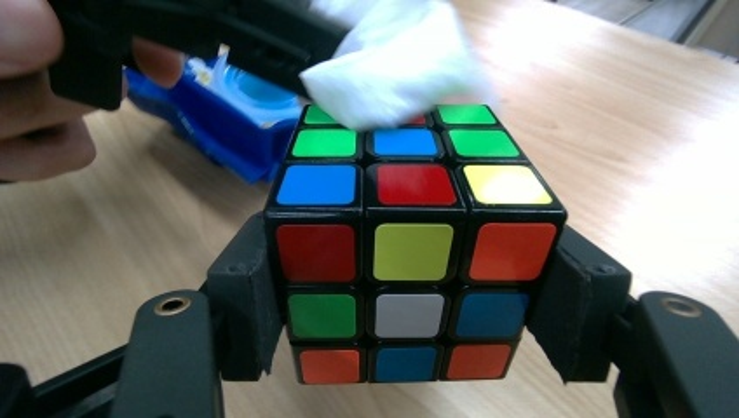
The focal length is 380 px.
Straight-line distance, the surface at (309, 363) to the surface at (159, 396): 1.9 in.
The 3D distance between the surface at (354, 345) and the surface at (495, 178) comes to 1.9 in.
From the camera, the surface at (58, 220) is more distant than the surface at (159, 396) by 5.7 in.
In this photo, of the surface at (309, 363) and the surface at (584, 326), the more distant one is the surface at (309, 363).
